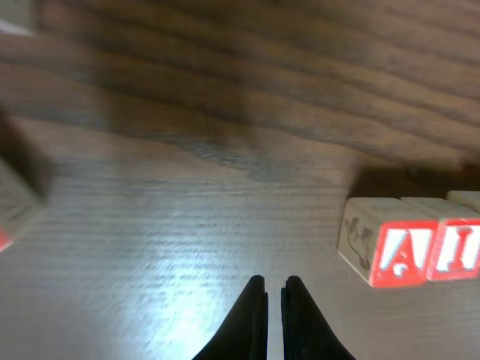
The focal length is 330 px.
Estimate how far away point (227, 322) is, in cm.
6.9
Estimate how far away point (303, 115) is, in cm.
13.8
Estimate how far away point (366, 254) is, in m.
0.138
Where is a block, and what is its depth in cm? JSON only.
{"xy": [386, 234], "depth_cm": 13.0}
